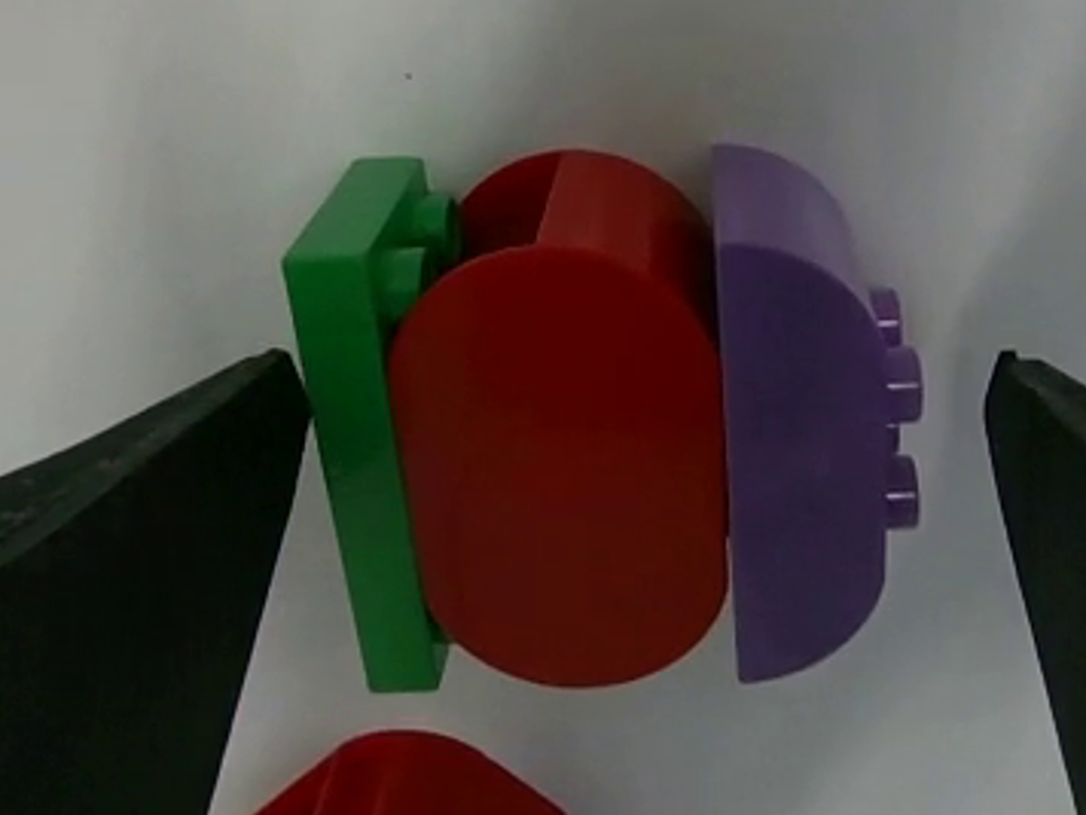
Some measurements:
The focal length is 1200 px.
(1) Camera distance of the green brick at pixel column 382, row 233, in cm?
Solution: 13.9
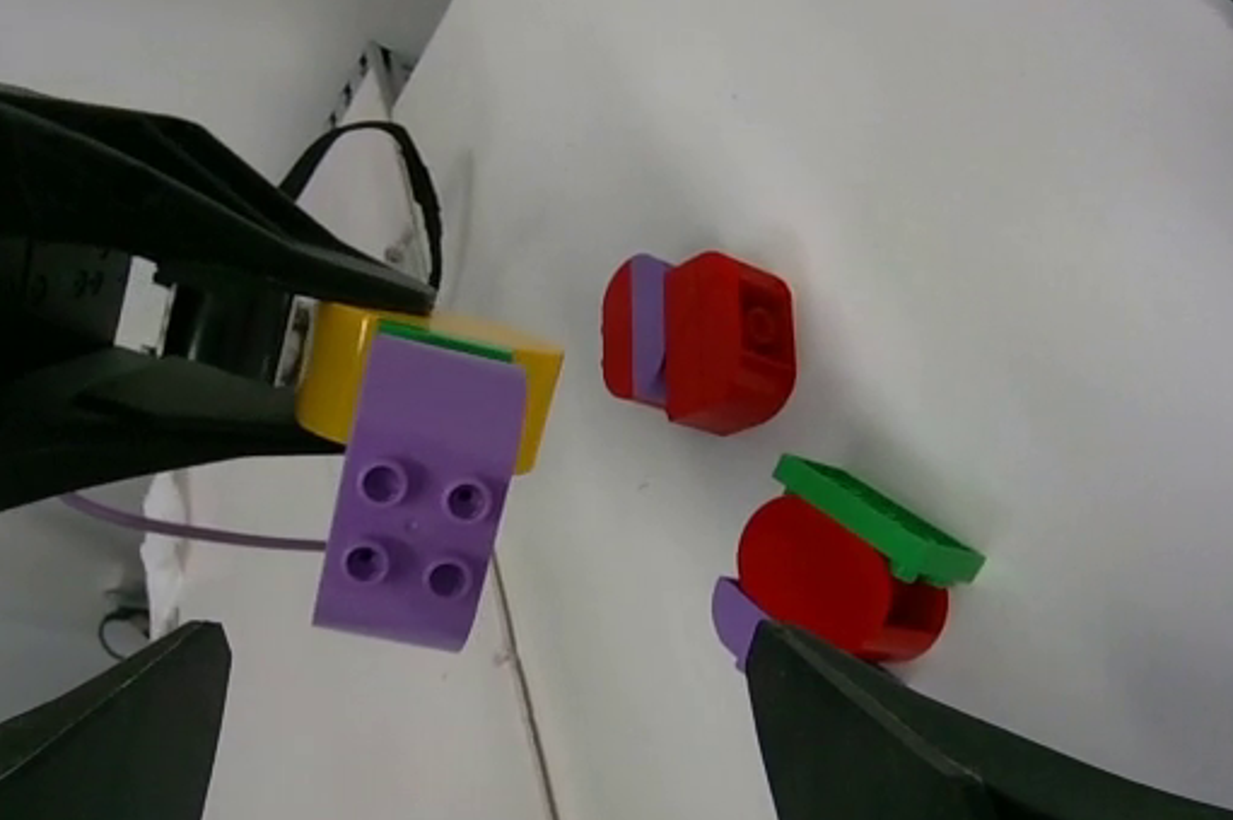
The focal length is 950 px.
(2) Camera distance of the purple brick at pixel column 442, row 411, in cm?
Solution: 17.9
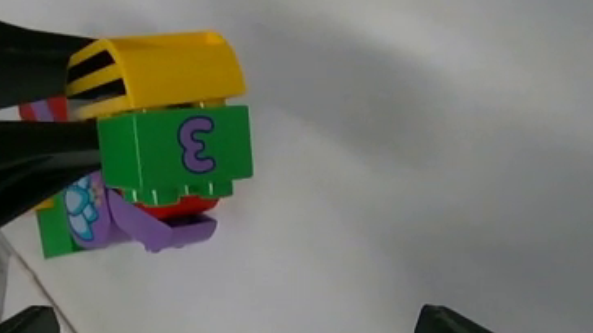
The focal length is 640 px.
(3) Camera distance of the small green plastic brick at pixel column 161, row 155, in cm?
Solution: 15.8
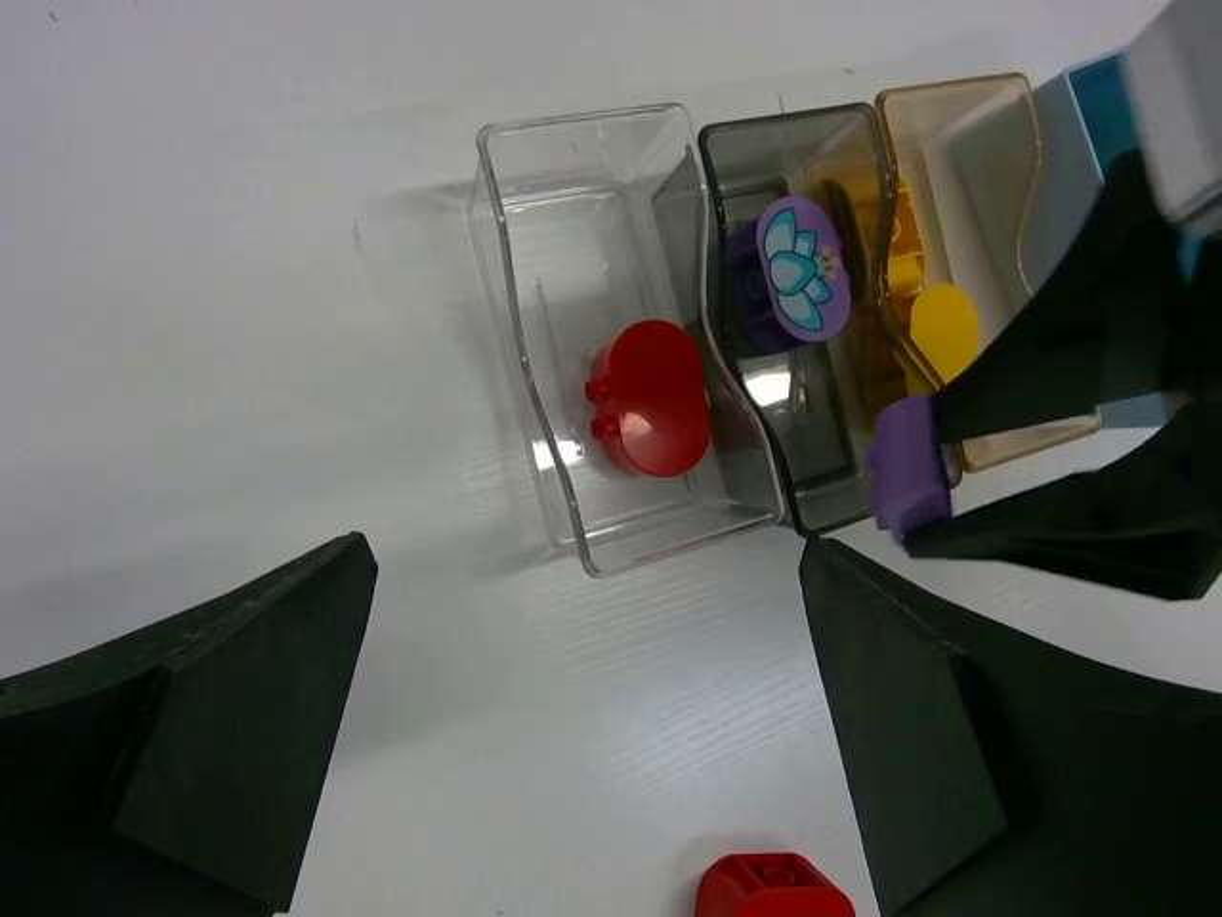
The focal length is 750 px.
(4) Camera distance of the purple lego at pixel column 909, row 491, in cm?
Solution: 23.1
